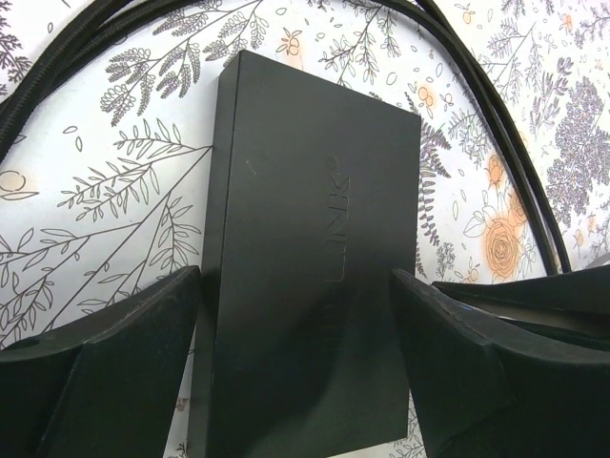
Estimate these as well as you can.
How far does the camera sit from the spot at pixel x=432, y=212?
Approx. 22.9 cm.
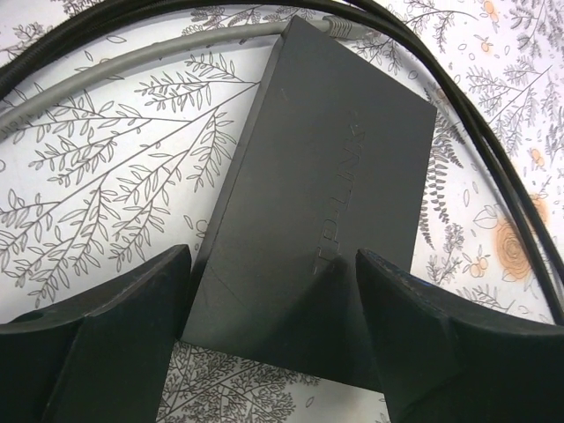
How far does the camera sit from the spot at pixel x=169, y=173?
Approx. 15.6 cm.
